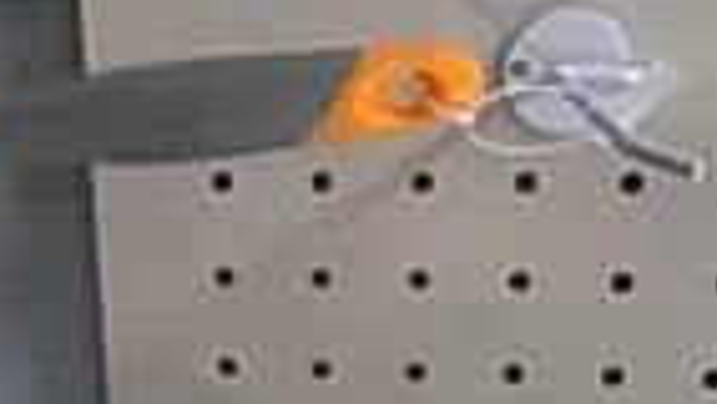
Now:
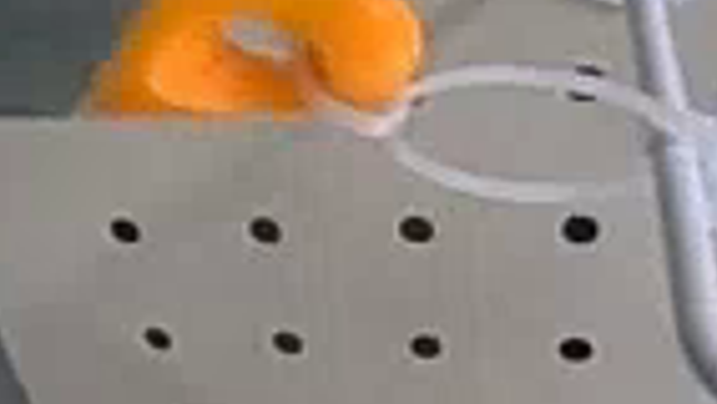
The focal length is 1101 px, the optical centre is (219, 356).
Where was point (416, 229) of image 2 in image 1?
[419, 279]
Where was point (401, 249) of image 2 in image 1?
[407, 295]
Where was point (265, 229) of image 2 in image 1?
[321, 277]
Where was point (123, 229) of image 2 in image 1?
[224, 276]
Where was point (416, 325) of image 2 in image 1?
[411, 354]
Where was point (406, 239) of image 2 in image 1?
[411, 287]
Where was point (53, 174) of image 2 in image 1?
[185, 231]
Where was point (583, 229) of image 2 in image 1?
[522, 280]
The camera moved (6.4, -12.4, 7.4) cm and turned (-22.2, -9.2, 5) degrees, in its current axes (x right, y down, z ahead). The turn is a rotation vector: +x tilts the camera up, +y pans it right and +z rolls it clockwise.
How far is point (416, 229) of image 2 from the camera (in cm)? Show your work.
In image 1: (419, 279)
Lens distortion: small
Corrected for the turn = (419, 279) rotated by (22.2, 9.2, -5) degrees = (617, -232)
Parallax in y = -232 − 229 = -461 px
Pixels from centre = -232 − 356 = -588 px
Depth = (focal length × move down − pixels from centre × move ahead) / parallax = (1101 × (-12.4) − (-588) × 7.4) / (-461) = (-13652.4 − (-4351.2)) / (-461) = -9301.2 / (-461) = 20.2 cm
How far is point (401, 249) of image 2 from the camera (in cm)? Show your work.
In image 1: (407, 295)
Lens distortion: small
Corrected for the turn = (407, 295) rotated by (22.2, 9.2, -5) degrees = (602, -209)
Parallax in y = -209 − 249 = -458 px
Pixels from centre = -209 − 356 = -565 px
Depth = (focal length × move down − pixels from centre × move ahead) / parallax = (1101 × (-12.4) − (-565) × 7.4) / (-458) = (-13652.4 − (-4181)) / (-458) = -9471.4 / (-458) = 20.7 cm
